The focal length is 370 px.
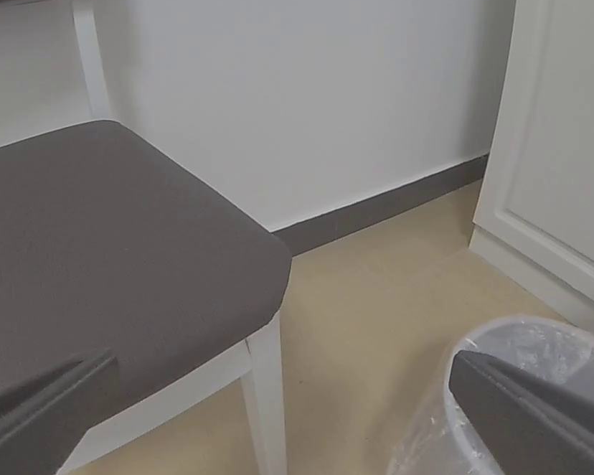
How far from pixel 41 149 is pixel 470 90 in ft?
3.255

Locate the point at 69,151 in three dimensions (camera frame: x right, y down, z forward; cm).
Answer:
(-22.9, -8.0, 32.7)

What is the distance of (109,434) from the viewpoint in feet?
0.618

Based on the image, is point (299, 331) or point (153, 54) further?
point (299, 331)

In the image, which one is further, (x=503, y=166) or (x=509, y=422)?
(x=503, y=166)

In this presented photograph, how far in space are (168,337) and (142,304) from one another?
0.076 ft

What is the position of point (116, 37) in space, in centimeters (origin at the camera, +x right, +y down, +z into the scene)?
(-26.2, -28.2, 45.0)

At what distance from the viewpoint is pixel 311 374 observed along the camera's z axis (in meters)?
0.635

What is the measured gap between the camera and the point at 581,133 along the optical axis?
0.529m

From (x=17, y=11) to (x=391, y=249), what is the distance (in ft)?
2.859

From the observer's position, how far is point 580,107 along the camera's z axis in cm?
51.3

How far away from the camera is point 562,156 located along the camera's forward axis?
1.900ft

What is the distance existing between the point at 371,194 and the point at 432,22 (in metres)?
0.430

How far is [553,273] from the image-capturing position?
67.5 cm

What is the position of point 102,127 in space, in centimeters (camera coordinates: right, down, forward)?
(-22.6, -12.2, 38.3)

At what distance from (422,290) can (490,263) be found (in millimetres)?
204

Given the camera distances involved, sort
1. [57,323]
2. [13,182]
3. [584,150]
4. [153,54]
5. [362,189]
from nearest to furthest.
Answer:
[57,323] → [13,182] → [153,54] → [584,150] → [362,189]

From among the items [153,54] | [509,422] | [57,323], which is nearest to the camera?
[509,422]

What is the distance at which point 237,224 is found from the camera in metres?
0.232

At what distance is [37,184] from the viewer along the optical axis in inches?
10.83

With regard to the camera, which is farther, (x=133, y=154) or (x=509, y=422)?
(x=133, y=154)

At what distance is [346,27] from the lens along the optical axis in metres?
0.626

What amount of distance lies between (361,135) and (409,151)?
0.594 ft
